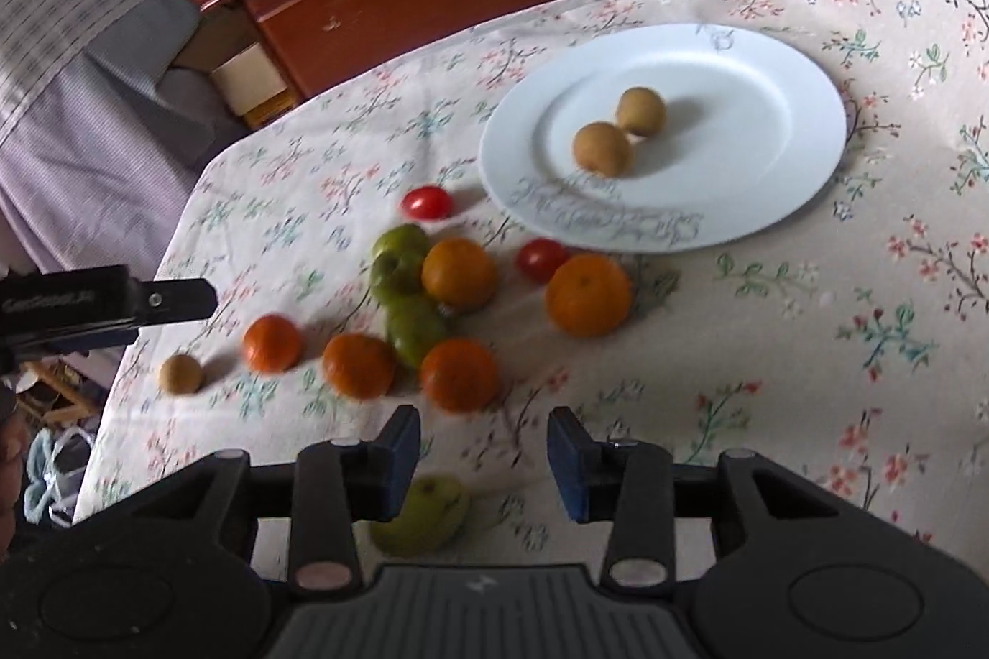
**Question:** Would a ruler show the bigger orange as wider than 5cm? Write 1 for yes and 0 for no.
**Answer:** 0

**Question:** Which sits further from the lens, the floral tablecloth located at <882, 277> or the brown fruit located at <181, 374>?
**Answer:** brown fruit

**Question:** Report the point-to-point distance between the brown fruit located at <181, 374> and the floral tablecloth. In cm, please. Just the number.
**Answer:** 36.2

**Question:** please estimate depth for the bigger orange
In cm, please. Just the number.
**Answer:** 20.1

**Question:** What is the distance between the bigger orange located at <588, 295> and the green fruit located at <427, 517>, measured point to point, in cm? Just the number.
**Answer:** 10.0

